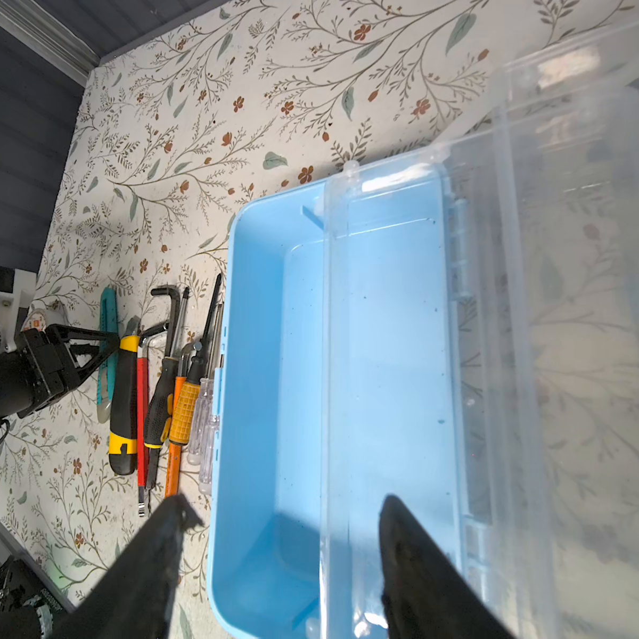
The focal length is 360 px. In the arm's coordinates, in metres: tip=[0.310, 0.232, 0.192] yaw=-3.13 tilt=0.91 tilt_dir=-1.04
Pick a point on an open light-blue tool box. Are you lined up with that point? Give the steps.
Open light-blue tool box: pixel (275, 387)
Where the gripper would land if it went straight down: (422, 459)
Gap right in the picture ≈ -0.106 m
Gap up in the picture ≈ 0.049 m
Picture right, in the arm's axes = (cos(yaw), sin(yaw)) = (cos(-3.13), sin(-3.13)) = (-1.000, -0.012)
Picture up, in the arm's axes = (-sin(yaw), cos(yaw)) = (0.012, -1.000)
Move = gap right × picture right + gap up × picture up = -0.106 × (-1.000, -0.012) + 0.049 × (0.012, -1.000) = (0.107, -0.048) m
Goal = tip + move = (0.310, 0.232) + (0.107, -0.048) = (0.417, 0.184) m
Distance to move = √(0.107² + (-0.048)²) = 0.117 m
Lined up (within 0.02 m)? 0.117 ≥ 0.02, so no
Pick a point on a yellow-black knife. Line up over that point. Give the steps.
Yellow-black knife: pixel (123, 409)
Where the gripper would land if it went straight down: (422, 459)
Gap right in the picture ≈ -0.309 m
Gap up in the picture ≈ 0.040 m
Picture right, in the arm's axes = (cos(yaw), sin(yaw)) = (cos(-3.13), sin(-3.13)) = (-1.000, -0.012)
Picture up, in the arm's axes = (-sin(yaw), cos(yaw)) = (0.012, -1.000)
Move = gap right × picture right + gap up × picture up = -0.309 × (-1.000, -0.012) + 0.040 × (0.012, -1.000) = (0.309, -0.036) m
Goal = tip + move = (0.310, 0.232) + (0.309, -0.036) = (0.619, 0.196) m
Distance to move = √(0.309² + (-0.036)²) = 0.311 m
Lined up before moving (within 0.02 m)? 0.311 ≥ 0.02, so no
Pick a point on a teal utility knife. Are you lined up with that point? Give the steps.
Teal utility knife: pixel (109, 305)
Where the gripper would land if it went straight down: (422, 459)
Gap right in the picture ≈ -0.364 m
Gap up in the picture ≈ 0.162 m
Picture right, in the arm's axes = (cos(yaw), sin(yaw)) = (cos(-3.13), sin(-3.13)) = (-1.000, -0.012)
Picture up, in the arm's axes = (-sin(yaw), cos(yaw)) = (0.012, -1.000)
Move = gap right × picture right + gap up × picture up = -0.364 × (-1.000, -0.012) + 0.162 × (0.012, -1.000) = (0.366, -0.158) m
Goal = tip + move = (0.310, 0.232) + (0.366, -0.158) = (0.676, 0.074) m
Distance to move = √(0.366² + (-0.158)²) = 0.399 m
Lined up (within 0.02 m)? 0.399 ≥ 0.02, so no
